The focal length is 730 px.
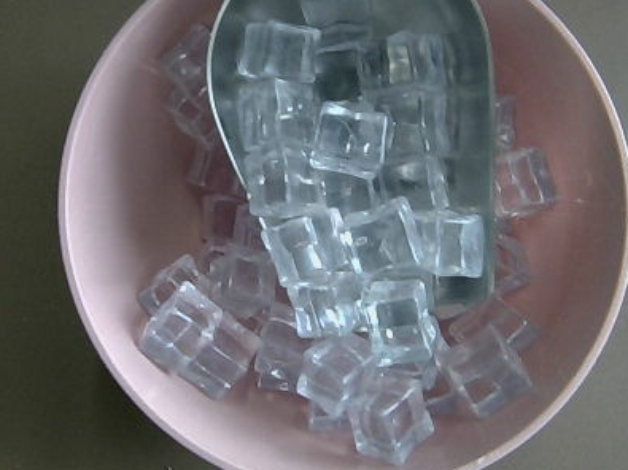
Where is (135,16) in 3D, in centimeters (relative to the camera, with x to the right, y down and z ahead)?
(-6.3, -7.8, 25.5)

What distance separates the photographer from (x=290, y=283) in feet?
0.868

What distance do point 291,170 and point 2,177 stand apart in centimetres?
16.5

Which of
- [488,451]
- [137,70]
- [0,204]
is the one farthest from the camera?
[0,204]

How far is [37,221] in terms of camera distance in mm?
346

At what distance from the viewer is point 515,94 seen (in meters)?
0.303

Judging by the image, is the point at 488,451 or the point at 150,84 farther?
the point at 150,84

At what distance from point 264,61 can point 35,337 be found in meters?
0.176

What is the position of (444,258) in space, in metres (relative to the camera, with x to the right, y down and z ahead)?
(0.046, 0.008, 0.261)

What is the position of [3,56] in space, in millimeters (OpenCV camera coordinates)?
(-152, -88, 351)

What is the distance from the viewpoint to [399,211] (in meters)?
0.256

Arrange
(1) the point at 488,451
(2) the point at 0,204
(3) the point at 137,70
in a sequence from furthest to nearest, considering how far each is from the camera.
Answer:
1. (2) the point at 0,204
2. (3) the point at 137,70
3. (1) the point at 488,451

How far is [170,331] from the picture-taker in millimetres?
277

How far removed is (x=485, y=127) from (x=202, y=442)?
14.7cm

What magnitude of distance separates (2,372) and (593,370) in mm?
277

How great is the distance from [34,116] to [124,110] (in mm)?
97

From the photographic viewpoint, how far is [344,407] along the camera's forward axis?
0.272 m

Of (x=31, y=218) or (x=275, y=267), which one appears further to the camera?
(x=31, y=218)

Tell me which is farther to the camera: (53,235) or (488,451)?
(53,235)

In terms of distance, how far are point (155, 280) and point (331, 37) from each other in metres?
0.120

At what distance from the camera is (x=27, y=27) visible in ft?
1.157

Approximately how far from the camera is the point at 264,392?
1.012 ft

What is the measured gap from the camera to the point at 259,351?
294 mm
